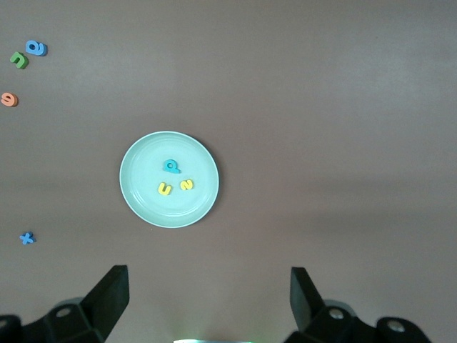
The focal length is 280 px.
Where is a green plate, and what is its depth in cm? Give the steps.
Position in the image: (139, 200)
Endpoints: (119, 179), (218, 179)
Apparent size = 218 − 119 = 99 px
True size ≈ 19.9 cm
Depth = focal length × true size ÷ apparent size = 280 × 19.9 ÷ 99 = 56.3 cm
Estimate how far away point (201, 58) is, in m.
0.52
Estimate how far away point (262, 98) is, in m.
0.54
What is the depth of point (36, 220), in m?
0.60
